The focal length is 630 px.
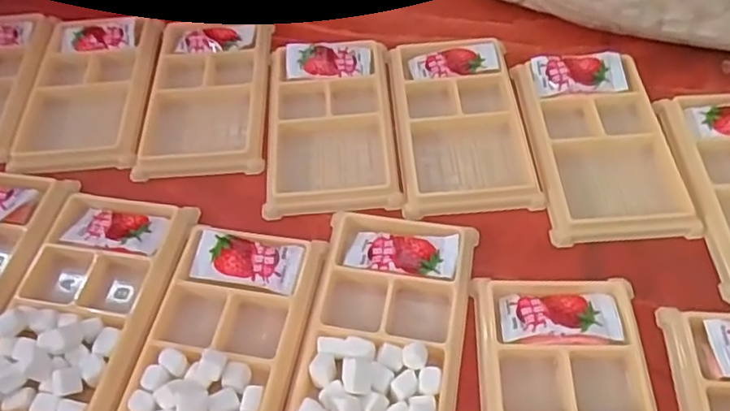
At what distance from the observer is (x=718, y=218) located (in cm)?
33.5

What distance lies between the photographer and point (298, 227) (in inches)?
14.02

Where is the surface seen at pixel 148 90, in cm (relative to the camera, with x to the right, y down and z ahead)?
(-14.2, -7.6, 41.3)

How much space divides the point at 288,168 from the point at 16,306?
0.16 m

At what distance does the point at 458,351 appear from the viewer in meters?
0.31

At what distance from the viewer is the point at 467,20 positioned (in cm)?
44.1

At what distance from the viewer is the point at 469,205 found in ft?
1.17

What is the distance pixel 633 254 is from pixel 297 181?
192 millimetres

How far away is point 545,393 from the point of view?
300 millimetres

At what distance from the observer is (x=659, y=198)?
349mm

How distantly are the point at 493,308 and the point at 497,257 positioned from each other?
0.04 metres

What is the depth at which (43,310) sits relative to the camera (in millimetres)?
321

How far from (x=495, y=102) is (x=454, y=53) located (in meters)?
0.04

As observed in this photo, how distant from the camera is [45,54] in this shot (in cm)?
43.2

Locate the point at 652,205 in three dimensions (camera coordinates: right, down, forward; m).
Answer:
(0.159, 0.000, 0.348)

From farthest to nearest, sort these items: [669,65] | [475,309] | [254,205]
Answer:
[669,65] > [254,205] > [475,309]

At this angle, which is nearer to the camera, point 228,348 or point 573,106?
point 228,348

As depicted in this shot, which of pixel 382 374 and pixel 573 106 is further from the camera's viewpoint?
pixel 573 106

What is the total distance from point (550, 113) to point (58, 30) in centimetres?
34.3

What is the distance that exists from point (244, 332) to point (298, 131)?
130mm

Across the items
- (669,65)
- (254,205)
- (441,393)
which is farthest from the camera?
(669,65)

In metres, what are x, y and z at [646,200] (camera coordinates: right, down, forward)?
(0.157, -0.003, 0.351)

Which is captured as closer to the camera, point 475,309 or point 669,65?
point 475,309
